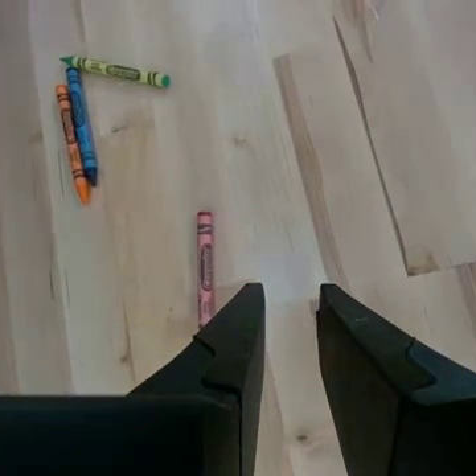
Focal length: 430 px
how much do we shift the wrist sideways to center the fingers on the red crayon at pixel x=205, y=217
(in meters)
The off-center distance of the red crayon at pixel x=205, y=217 from the gripper centerline is 0.043 metres left.
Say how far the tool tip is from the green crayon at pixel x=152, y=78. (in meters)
The straight-line distance between the gripper tips and the green crayon at pixel x=152, y=78 is 0.237 metres.
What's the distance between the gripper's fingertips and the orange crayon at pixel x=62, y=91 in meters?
Measured at the fingertips, my distance to the orange crayon at pixel x=62, y=91 is 0.279 metres.
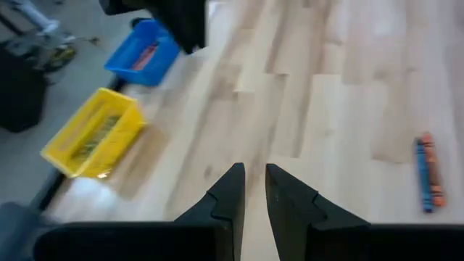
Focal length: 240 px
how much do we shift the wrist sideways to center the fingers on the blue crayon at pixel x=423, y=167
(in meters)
The off-center distance of the blue crayon at pixel x=423, y=167 from the gripper centerline is 0.208 metres right.
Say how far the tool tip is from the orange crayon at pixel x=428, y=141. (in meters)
The straight-line distance between the gripper tips and the orange crayon at pixel x=428, y=141 is 0.285 metres.
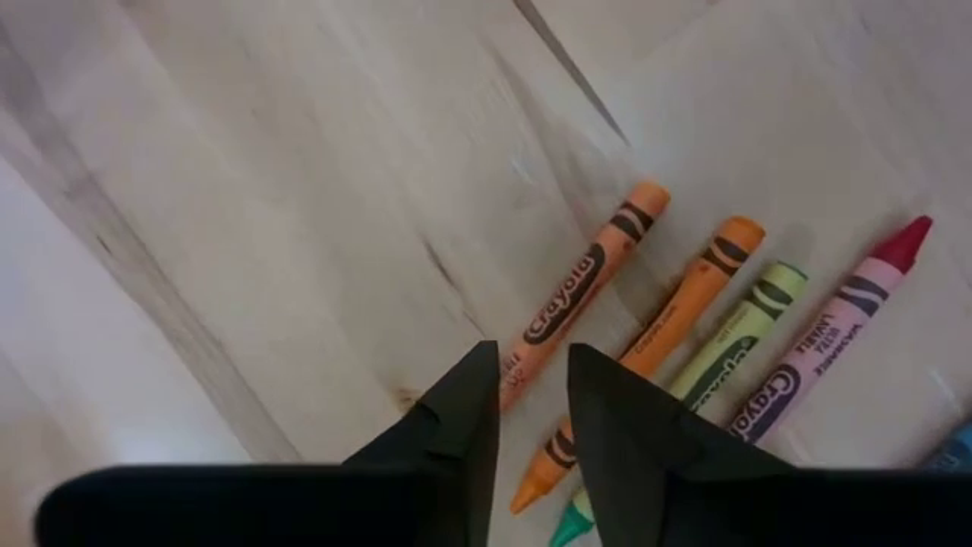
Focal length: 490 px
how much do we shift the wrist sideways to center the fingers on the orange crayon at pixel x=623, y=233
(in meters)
The off-center distance of the orange crayon at pixel x=623, y=233 from the gripper centerline is 0.021 metres right.
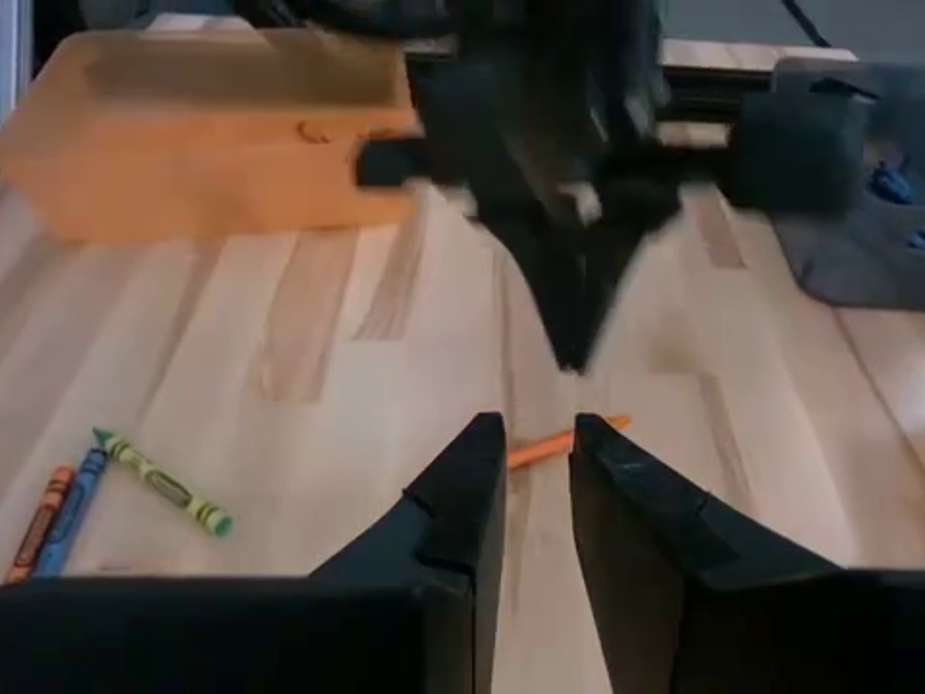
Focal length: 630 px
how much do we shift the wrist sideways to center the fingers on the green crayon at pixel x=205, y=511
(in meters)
The off-center distance of the green crayon at pixel x=205, y=511 from the gripper centerline is 0.138 metres left.
